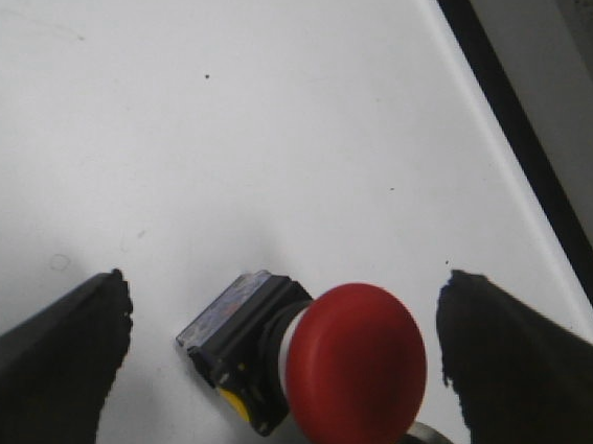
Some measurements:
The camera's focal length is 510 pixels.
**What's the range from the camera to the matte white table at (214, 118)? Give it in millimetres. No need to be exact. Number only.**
189

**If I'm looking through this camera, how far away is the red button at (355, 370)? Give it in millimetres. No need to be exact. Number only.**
119

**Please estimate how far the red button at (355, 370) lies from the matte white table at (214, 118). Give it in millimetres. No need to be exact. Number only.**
110

